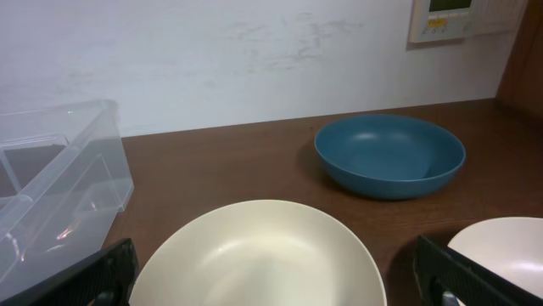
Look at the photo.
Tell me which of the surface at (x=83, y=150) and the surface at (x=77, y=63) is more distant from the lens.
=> The surface at (x=77, y=63) is the farther one.
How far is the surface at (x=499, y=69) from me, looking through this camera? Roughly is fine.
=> It's about 24 inches away.
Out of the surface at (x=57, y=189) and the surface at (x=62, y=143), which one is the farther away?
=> Looks like the surface at (x=62, y=143).
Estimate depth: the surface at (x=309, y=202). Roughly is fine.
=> Roughly 15 inches from the viewpoint.
